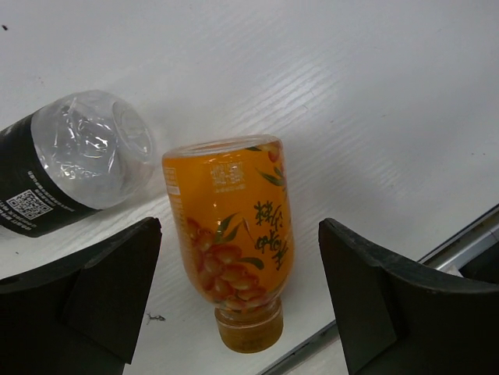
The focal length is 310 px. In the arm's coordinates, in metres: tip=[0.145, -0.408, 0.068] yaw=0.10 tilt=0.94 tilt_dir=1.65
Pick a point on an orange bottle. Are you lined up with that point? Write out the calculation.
Orange bottle: pixel (228, 193)
Going straight down, the gripper lands at: (239, 225)
Error right in the image ≈ -0.005 m
Error up in the image ≈ 0.016 m
Image right, in the arm's axes = (cos(yaw), sin(yaw)) = (cos(0.10), sin(0.10)) = (0.995, 0.100)
Image up, in the arm's axes = (-sin(yaw), cos(yaw)) = (-0.100, 0.995)
Move = error right × image right + error up × image up = -0.005 × (0.995, 0.100) + 0.016 × (-0.100, 0.995) = (-0.007, 0.015) m
Goal = tip + move = (0.145, -0.408) + (-0.007, 0.015) = (0.138, -0.393) m
Distance to move = √((-0.007)² + 0.015²) = 0.017 m
Lined up (within 0.02 m)? 0.017 < 0.02, so yes
